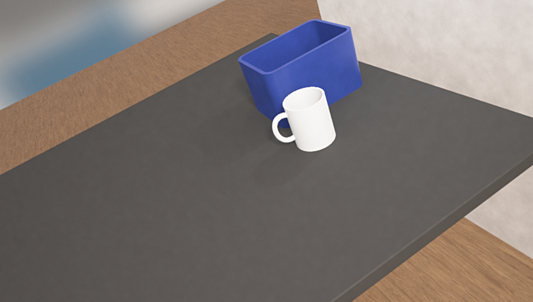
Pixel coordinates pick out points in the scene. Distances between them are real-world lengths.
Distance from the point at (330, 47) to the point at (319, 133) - 20.8 cm
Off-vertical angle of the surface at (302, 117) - 0 deg
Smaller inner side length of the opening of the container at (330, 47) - 15.4 cm
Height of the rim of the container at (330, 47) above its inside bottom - 13.2 cm
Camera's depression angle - 34 deg
